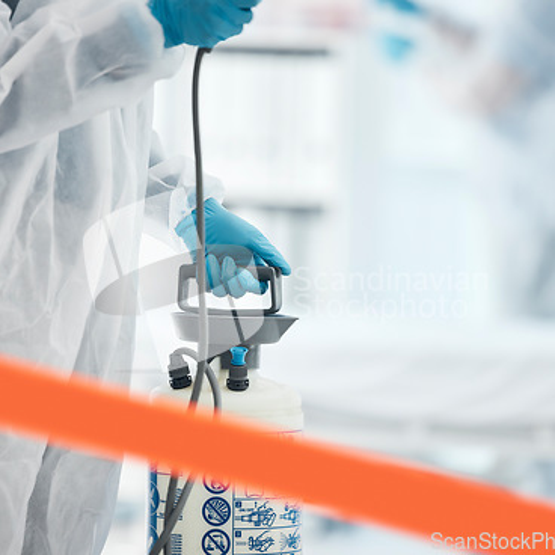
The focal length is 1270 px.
Question: For this image, is the black sprayer handle seen at [261, 276] less than 0.72 m away from the camera? True or false?
Answer: False

Question: What is the Euclidean distance between the blue latex glove seen at [231, 251] and the black sprayer handle seen at [261, 276]? Use a full sentence.
Answer: The estimated distance from the black sprayer handle seen at [261, 276] to the blue latex glove seen at [231, 251] is 0.09 m.

Question: What's the camera's distance to the blue latex glove seen at [231, 251]? Use a full sentence.
Answer: The distance from the camera to the blue latex glove seen at [231, 251] comes out to 1.62 m.

Question: Estimate the camera's range to the spot at pixel [35, 246]. Use a full sentence.
Answer: Along the camera's viewing axis, the spot at pixel [35, 246] is 1.53 m out.

Question: From where this photo was taken, how far away is the spot at pixel [251, 275]? Use a full sentence.
Answer: The spot at pixel [251, 275] lies at roughly 1.58 m from the camera.

Question: Say the depth of the spot at pixel [107, 229]. Use a full sentence.
Answer: The range from the camera to the spot at pixel [107, 229] is 1.57 m.

Question: The spot at pixel [20, 248] — depth? Use a full sentence.
Answer: In this image, the depth of the spot at pixel [20, 248] is roughly 1.52 m.

